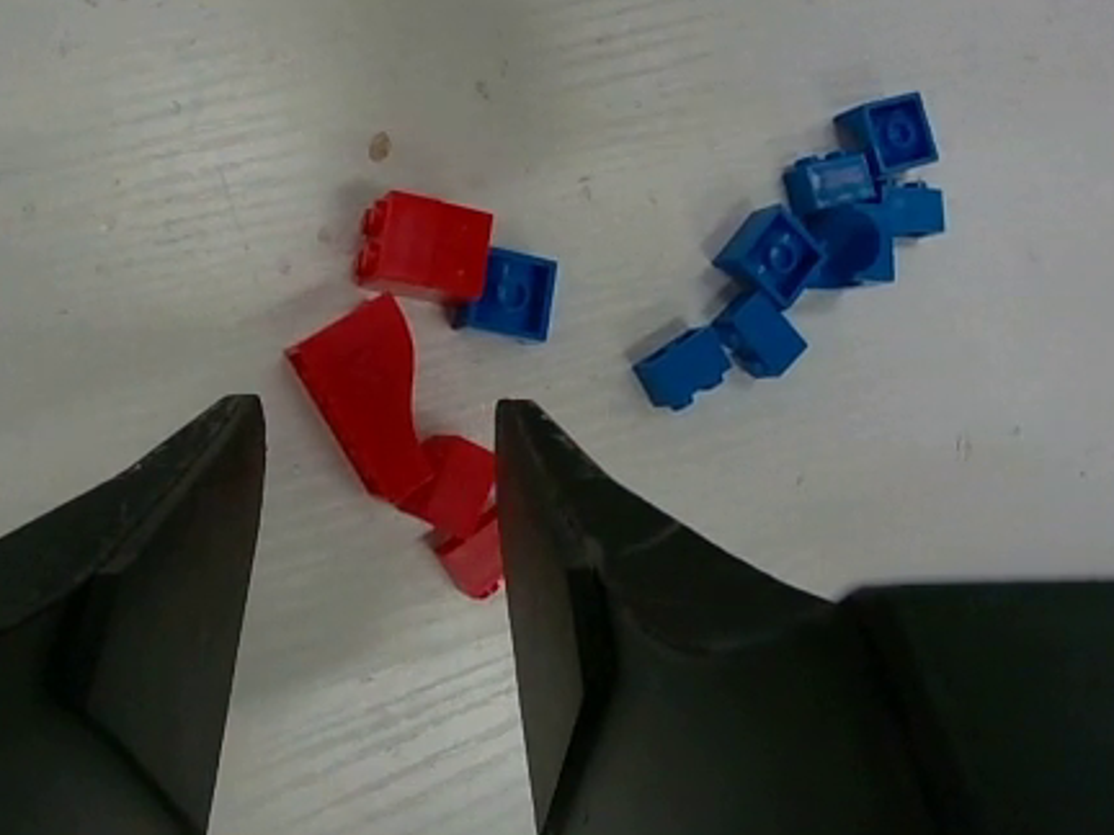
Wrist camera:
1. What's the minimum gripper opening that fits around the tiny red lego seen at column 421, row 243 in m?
0.023 m
